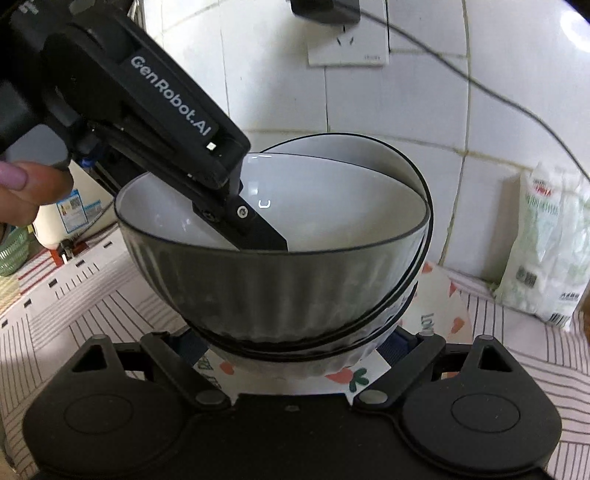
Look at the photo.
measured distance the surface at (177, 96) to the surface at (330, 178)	9.7 cm
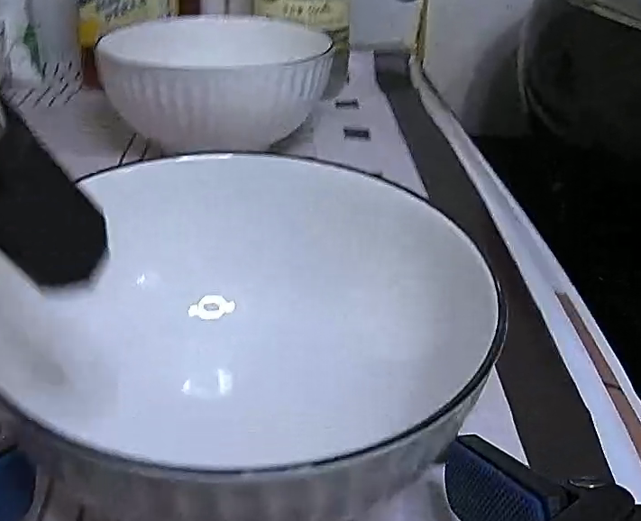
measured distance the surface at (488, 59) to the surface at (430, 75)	5.1 cm
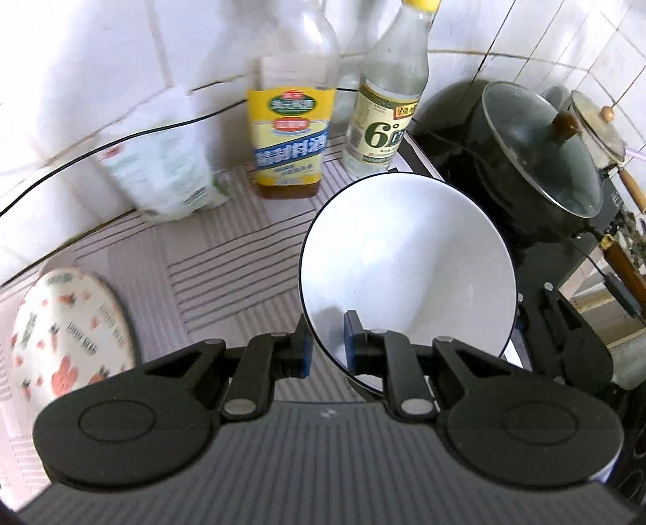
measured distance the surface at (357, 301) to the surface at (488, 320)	7.7 cm
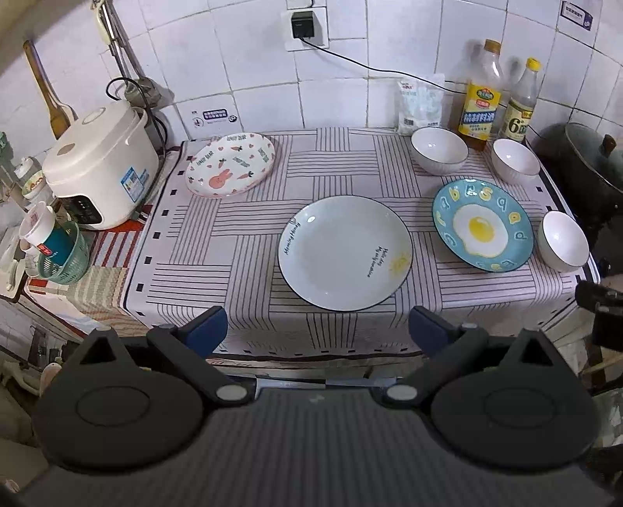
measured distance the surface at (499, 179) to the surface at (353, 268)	39.8 cm
